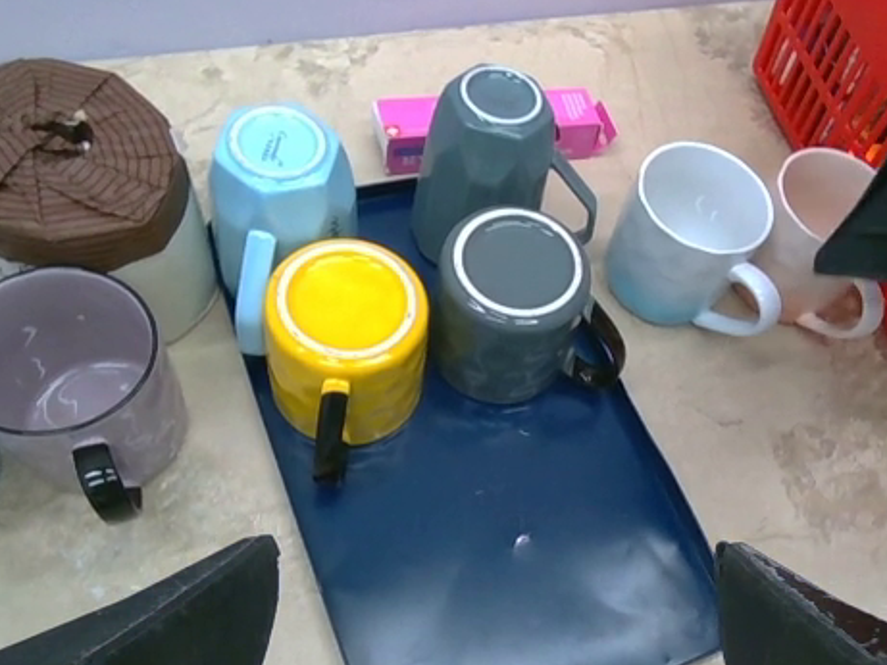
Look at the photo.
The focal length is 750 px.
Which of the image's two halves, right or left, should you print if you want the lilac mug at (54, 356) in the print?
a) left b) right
a)
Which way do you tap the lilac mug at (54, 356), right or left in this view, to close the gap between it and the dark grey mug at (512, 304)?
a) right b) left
a)
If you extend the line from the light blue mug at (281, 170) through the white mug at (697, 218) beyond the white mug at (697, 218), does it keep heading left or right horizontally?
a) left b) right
b)
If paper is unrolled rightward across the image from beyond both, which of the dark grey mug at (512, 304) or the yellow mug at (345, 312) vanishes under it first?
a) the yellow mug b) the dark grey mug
a)
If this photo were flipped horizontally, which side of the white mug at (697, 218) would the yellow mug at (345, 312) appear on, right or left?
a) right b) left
a)
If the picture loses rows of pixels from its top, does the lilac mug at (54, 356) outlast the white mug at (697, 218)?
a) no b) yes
b)
